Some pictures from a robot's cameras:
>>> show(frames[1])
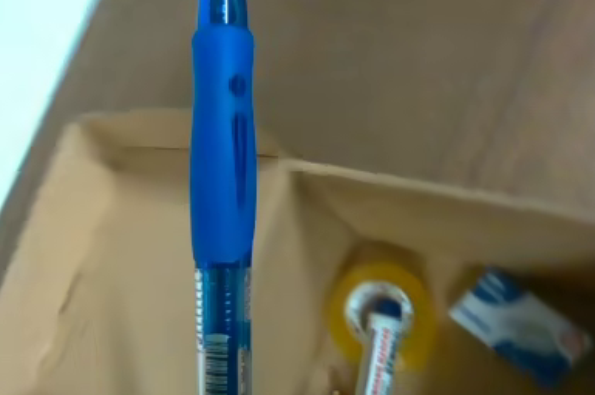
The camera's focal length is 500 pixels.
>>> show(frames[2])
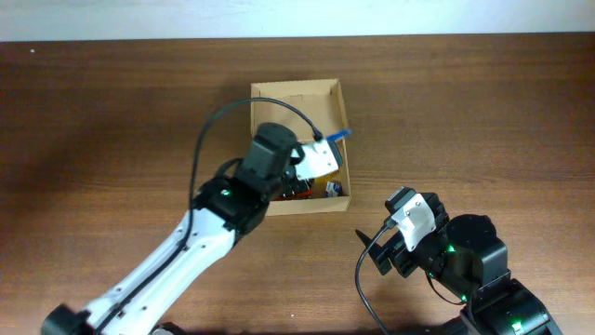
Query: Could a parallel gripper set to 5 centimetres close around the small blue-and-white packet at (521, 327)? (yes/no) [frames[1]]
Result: yes
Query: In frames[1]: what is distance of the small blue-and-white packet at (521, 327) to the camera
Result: 22.4 centimetres
